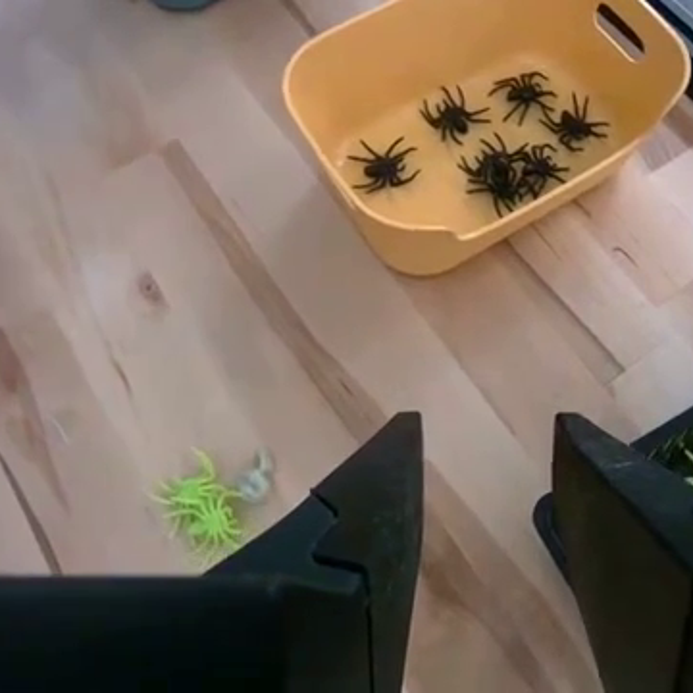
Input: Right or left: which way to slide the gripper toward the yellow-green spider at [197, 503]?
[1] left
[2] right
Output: 1
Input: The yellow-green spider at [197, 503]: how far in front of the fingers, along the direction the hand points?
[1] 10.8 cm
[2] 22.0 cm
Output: 1
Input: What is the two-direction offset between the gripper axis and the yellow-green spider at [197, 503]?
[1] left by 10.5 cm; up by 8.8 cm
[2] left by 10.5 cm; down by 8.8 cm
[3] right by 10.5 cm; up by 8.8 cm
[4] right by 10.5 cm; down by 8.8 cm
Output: 2
